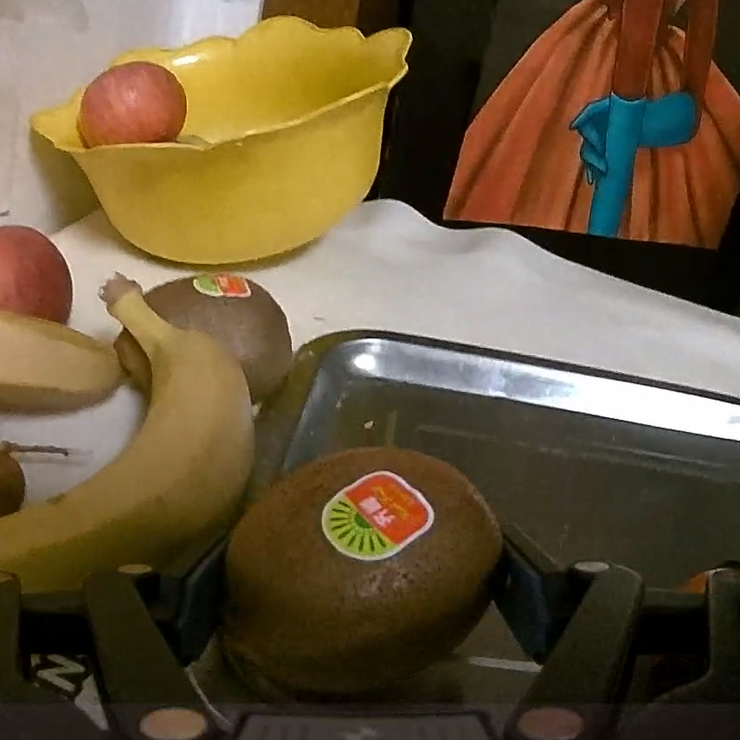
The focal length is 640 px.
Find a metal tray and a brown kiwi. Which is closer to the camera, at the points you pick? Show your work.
Metal tray: pixel (657, 479), depth: about 24.9 cm
Brown kiwi: pixel (315, 620), depth: about 11.6 cm
Compare the depths: 11.6 < 24.9
Closer to the camera: brown kiwi
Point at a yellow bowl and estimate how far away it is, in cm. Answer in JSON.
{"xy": [277, 151], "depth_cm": 28.2}
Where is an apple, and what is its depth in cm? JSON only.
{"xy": [12, 268], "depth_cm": 22.2}
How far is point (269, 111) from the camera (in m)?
0.43
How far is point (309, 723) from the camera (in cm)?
6.1
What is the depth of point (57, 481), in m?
0.20
